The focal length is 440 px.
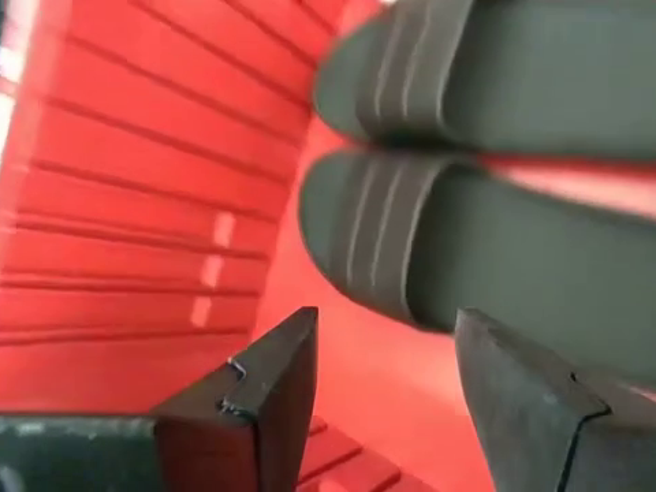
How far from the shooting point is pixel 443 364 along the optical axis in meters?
0.275

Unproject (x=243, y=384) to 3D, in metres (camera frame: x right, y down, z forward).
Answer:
(-0.012, 0.021, 0.066)

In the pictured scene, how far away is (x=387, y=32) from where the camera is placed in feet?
0.903

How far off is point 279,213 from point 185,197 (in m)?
0.084

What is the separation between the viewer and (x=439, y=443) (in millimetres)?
271

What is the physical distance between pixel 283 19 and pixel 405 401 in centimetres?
27.4

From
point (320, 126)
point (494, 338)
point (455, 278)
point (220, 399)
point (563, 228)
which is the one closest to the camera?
point (220, 399)

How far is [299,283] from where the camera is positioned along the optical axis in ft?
1.151

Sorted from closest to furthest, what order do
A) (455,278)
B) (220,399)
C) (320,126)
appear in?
1. (220,399)
2. (455,278)
3. (320,126)

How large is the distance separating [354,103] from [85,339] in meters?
0.220

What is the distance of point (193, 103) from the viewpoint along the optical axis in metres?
0.276

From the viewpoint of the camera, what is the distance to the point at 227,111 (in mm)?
295

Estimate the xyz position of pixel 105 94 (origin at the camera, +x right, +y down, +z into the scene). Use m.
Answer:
(-0.117, -0.080, 0.240)

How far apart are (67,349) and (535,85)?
30.1 centimetres

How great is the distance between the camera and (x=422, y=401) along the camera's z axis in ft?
0.920

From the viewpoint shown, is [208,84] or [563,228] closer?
[563,228]

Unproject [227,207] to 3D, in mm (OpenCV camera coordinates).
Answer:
(-70, -27, 314)

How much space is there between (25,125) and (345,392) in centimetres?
24.8

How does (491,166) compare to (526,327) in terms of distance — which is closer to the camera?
(526,327)

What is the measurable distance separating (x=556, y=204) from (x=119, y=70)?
0.797ft

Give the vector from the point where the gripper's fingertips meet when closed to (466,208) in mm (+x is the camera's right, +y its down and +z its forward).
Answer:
(64, -42, 142)

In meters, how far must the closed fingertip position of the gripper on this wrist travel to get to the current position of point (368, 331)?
0.206

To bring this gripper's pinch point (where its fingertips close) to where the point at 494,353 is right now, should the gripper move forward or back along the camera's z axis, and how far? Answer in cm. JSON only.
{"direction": "back", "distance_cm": 2.7}

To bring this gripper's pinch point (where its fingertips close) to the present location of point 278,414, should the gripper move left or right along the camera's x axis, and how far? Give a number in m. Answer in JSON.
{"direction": "left", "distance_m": 0.023}

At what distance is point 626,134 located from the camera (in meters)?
0.205

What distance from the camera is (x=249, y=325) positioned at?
364 millimetres

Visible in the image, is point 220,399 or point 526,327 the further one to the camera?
point 526,327
